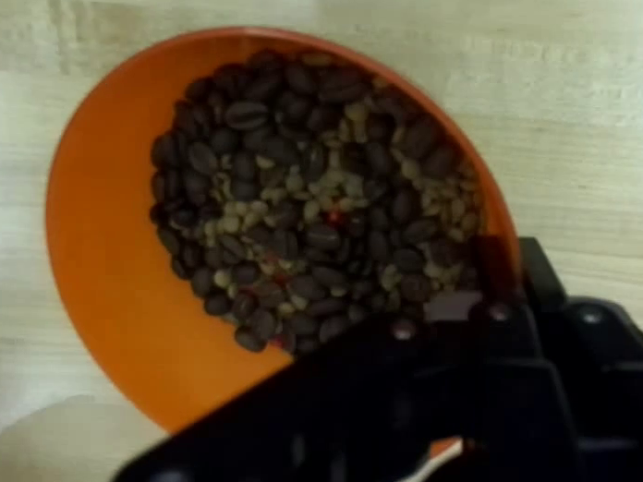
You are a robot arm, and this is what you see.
**Report the point-to-point distance between the bowl @ (114, 236) and pixel (149, 157). Measure in cm. Leave out the unit.**
2.5

**For the bowl @ (114, 236) and pixel (94, 429), whose distance to the camera is larger?**
pixel (94, 429)

**How far away from the viewer does pixel (438, 266) sit, in cm? Leave out the unit.**
18.6

**which of pixel (396, 186) and pixel (507, 71) does the camera see from farther away**
pixel (507, 71)

**Please estimate how far pixel (327, 140) lies from pixel (507, 71). Measure in cm. Leave out the unit.**
8.0

